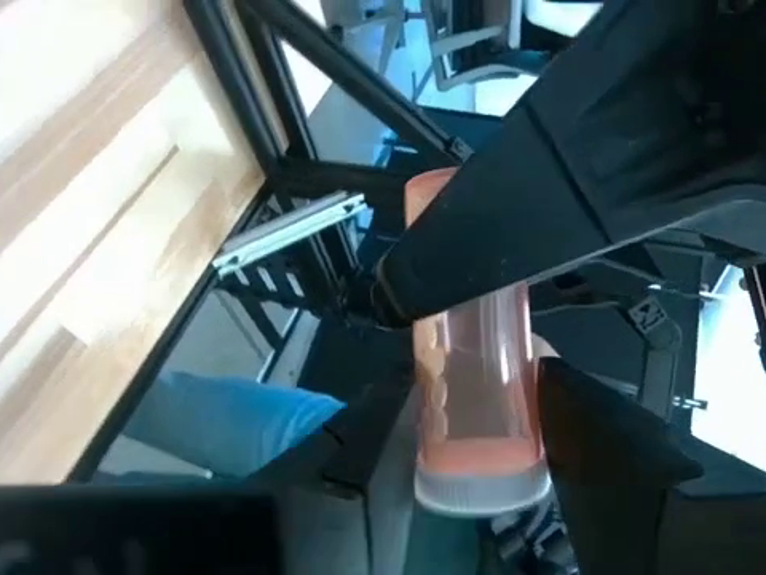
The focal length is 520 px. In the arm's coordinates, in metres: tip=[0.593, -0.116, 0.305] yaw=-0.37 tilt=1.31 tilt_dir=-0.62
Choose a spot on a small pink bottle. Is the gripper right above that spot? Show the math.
Small pink bottle: pixel (482, 471)
Spot straight below the gripper: left of the picture
Error right in the picture ~ -0.018 m, ignoring height (the point only appears right of the landing spot because of the viewpoint)
Error up in the picture ~ -0.005 m
Picture right, in the arm's axes = (cos(yaw), sin(yaw)) = (cos(-0.37), sin(-0.37)) = (0.932, -0.362)
Picture up, in the arm's axes = (-sin(yaw), cos(yaw)) = (0.362, 0.932)
Move = error right * picture right + error up * picture up = -0.018 * (0.932, -0.362) + (-0.005) * (0.362, 0.932) = (-0.019, 0.002) m
Goal = tip + move = (0.593, -0.116) + (-0.019, 0.002) = (0.574, -0.114) m
Length of the move = sqrt((-0.019)**2 + 0.002**2) = 0.019 m
Lined up (within 0.02 m)? 0.019 < 0.02, so yes
